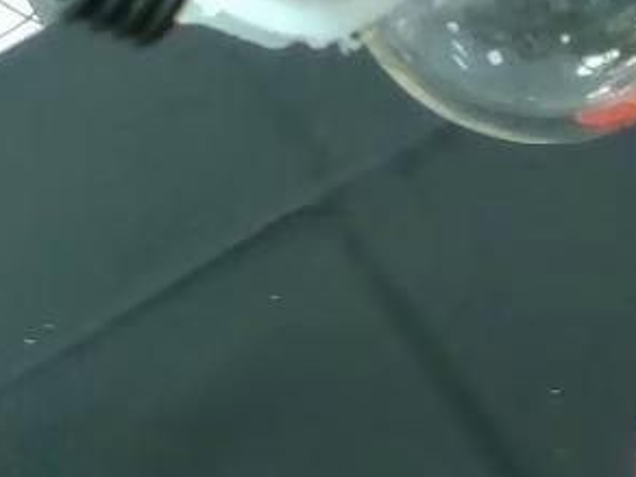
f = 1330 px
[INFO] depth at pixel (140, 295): 48.3 cm
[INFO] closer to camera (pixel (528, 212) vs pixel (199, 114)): Pixel (528, 212)
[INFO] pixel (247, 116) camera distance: 56.9 cm
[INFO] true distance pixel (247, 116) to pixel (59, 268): 10.4 cm
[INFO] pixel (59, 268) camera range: 52.9 cm
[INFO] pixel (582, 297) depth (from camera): 37.2 cm
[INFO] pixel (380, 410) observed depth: 37.0 cm
